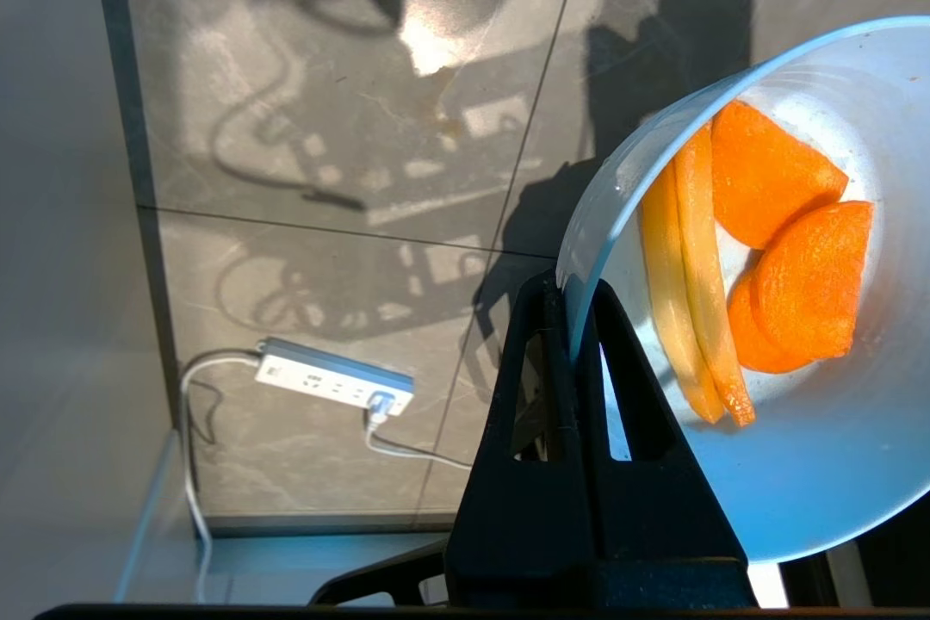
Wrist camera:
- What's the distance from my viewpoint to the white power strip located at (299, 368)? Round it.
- The white power strip located at (299, 368) sits about 75 centimetres away.
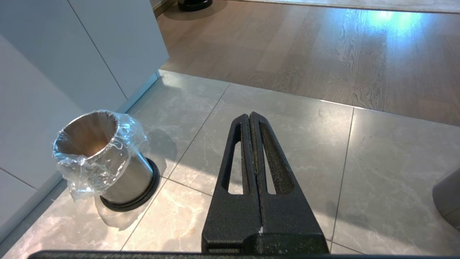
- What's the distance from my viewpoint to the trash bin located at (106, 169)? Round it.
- The trash bin located at (106, 169) sits about 62 centimetres away.
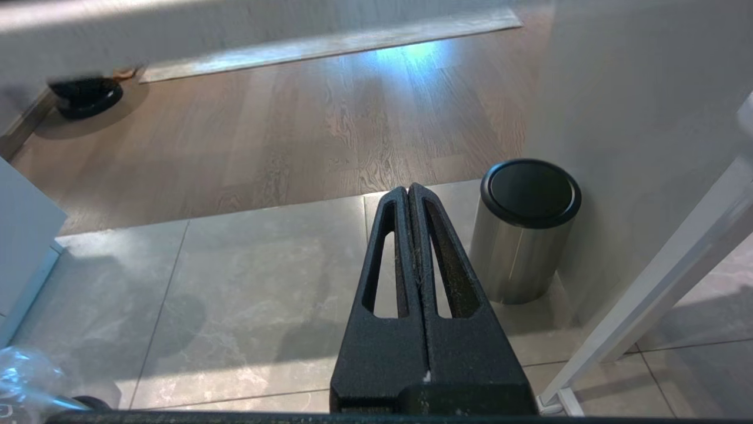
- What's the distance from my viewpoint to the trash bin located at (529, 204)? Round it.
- The trash bin located at (529, 204) sits about 77 centimetres away.
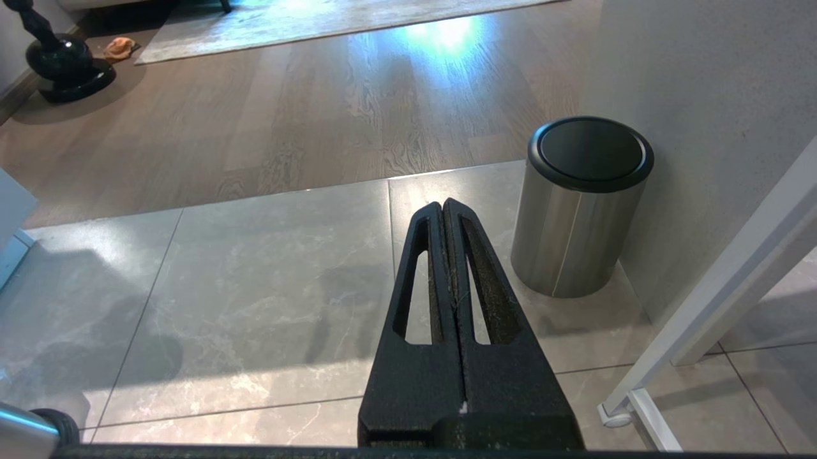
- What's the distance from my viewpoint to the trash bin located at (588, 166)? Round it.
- The trash bin located at (588, 166) sits about 67 centimetres away.
